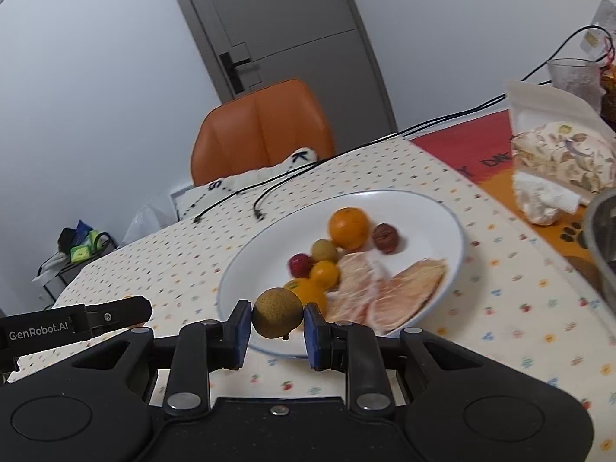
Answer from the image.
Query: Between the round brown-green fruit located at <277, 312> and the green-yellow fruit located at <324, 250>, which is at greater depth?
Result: The green-yellow fruit
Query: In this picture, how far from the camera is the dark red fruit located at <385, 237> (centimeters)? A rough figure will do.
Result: 27 centimeters
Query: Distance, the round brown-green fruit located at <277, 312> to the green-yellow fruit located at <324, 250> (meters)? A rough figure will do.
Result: 0.16 meters
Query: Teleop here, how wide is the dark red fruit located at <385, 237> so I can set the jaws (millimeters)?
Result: 26 millimeters
